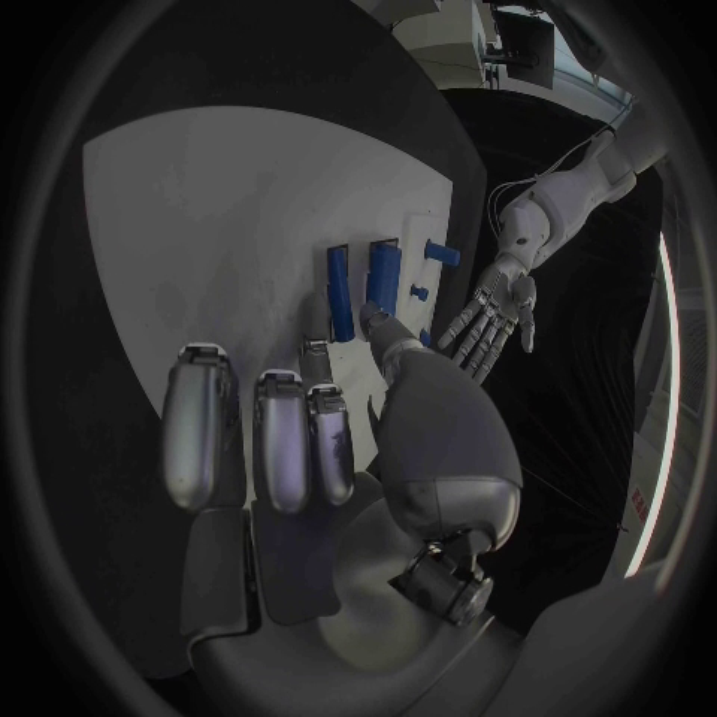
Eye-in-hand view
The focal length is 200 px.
The distance between the lens and pixel <275, 141> is 9 cm.
For pixel <396, 185> versus the bar at <339, 292>, the deeper object is pixel <396, 185>.
Measured from the camera, pixel <365, 359> is 25 cm away.
Of pixel <410, 221> and pixel <333, 269>, the more remote from the camera is pixel <410, 221>.
From the viewpoint of this photo, pixel <238, 366> is 13 cm away.
Pixel <208, 200> lies at roughly 8 cm from the camera.
